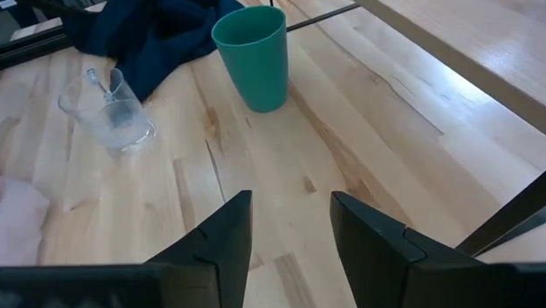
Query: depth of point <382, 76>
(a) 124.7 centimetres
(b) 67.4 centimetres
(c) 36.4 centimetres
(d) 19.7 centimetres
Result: c
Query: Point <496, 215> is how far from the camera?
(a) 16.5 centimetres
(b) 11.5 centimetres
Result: a
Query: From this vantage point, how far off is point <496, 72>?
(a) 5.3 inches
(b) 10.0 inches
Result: a
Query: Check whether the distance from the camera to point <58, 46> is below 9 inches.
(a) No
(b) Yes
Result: a
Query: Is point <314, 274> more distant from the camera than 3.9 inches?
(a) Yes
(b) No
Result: a
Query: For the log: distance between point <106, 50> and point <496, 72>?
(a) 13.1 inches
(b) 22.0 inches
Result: b
